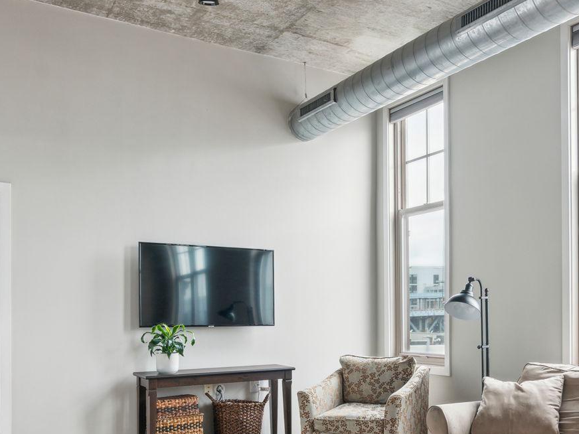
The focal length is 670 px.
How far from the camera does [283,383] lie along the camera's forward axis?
17.9 feet

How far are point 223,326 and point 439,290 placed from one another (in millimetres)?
1829

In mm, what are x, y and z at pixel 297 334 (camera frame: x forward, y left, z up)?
(5817, -78, -1036)

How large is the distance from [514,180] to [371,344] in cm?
218

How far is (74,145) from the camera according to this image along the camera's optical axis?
5.19 m

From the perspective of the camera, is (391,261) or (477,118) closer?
(477,118)

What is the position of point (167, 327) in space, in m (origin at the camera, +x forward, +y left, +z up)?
(5.17, 0.91, -0.86)

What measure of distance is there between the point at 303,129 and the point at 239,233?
3.42 ft

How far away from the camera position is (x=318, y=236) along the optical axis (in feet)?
19.8

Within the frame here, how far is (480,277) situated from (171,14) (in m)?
2.98

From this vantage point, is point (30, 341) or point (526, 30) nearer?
point (526, 30)

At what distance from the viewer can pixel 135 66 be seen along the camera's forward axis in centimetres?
548

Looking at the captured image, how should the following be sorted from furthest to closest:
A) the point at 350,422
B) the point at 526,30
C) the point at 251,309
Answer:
the point at 251,309
the point at 350,422
the point at 526,30

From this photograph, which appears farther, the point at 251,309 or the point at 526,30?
the point at 251,309

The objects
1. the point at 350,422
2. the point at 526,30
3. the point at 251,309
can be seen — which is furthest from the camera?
the point at 251,309

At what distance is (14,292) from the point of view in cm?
483

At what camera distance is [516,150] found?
474 cm

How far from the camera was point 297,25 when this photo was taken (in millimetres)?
5309

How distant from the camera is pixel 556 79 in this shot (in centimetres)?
447

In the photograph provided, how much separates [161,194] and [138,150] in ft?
1.20

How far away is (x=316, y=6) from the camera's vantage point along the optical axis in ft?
16.3

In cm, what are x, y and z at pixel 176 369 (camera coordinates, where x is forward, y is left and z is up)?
(509, 84, -117)

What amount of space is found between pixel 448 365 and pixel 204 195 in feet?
7.92
